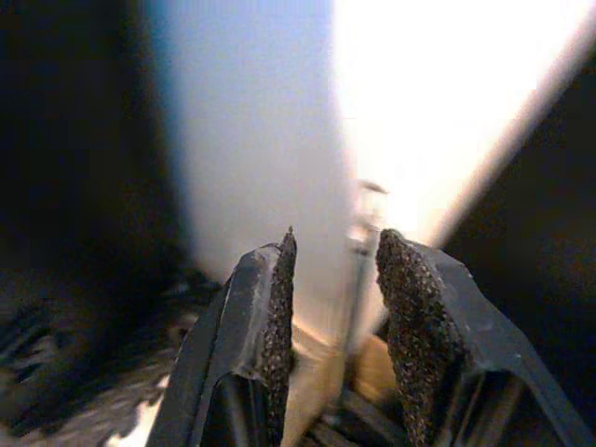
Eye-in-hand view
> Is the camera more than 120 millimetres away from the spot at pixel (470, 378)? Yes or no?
No
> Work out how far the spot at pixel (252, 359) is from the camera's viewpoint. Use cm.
Approximately 6.4 centimetres.
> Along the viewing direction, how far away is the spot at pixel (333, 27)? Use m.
The spot at pixel (333, 27) sits about 0.320 metres away.
